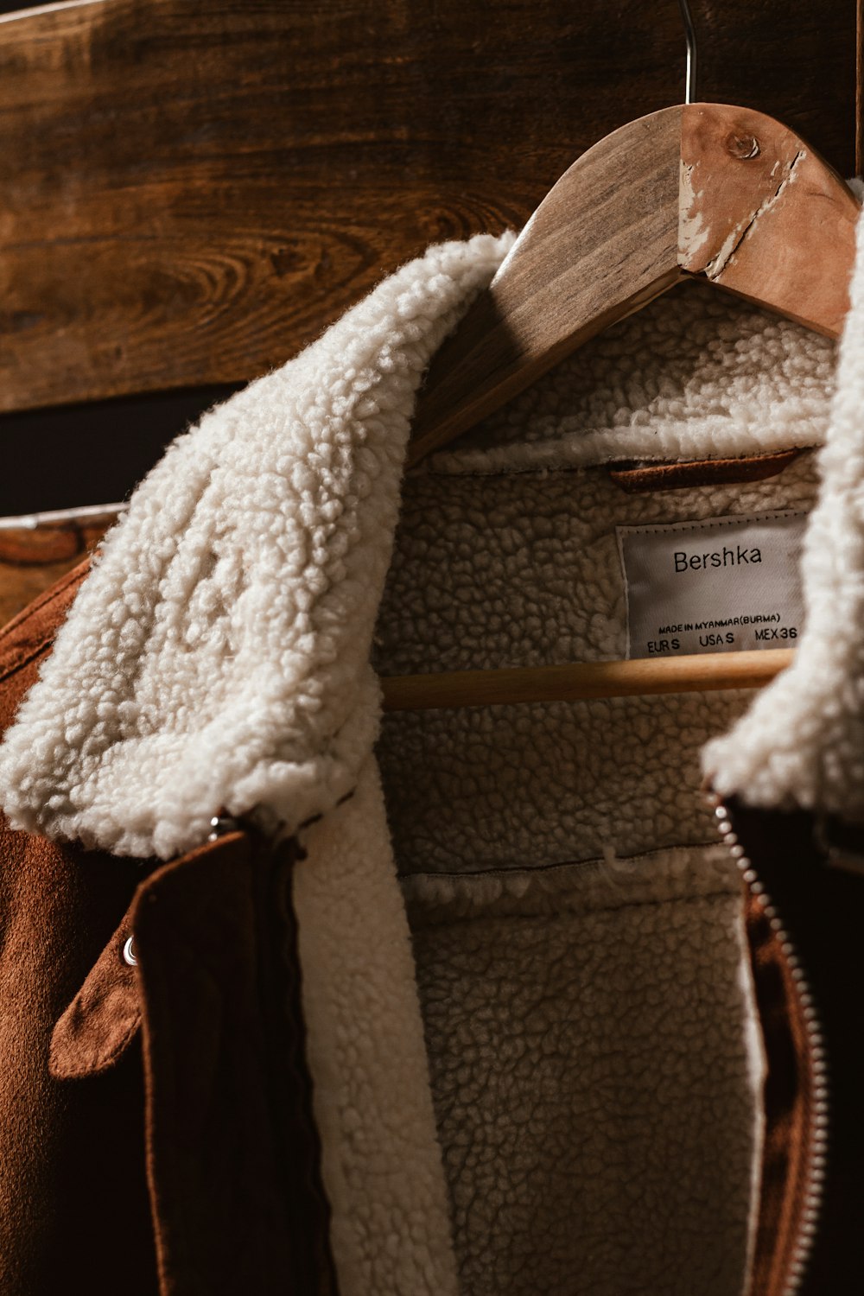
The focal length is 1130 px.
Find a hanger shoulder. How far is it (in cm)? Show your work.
Pixel: (562, 277)
Opposite edges: (409, 464), (682, 109)
Size in the image = sqrt((682 - 409)^2 + (464 - 109)^2) = 448 px
Physical size ≈ 14.1 cm
Depth = focal length * physical size / size in the image = 1130 * 14.1 / 448 = 35.6 cm
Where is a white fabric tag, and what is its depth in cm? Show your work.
Pixel: (713, 585)
Opposite edges: (627, 598), (798, 570)
Size in the image = sqrt((798 - 627)^2 + (598 - 570)^2) = 173 px
Physical size ≈ 5.8 cm
Depth = focal length * physical size / size in the image = 1130 * 5.8 / 173 = 37.9 cm
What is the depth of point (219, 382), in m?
0.505
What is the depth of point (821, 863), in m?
0.302
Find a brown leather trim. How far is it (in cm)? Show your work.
Pixel: (701, 471)
Opposite edges: (613, 479), (802, 453)
Size in the image = sqrt((802 - 613)^2 + (479 - 453)^2) = 191 px
Physical size ≈ 6.3 cm
Depth = focal length * physical size / size in the image = 1130 * 6.3 / 191 = 37.3 cm
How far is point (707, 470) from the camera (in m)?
0.373
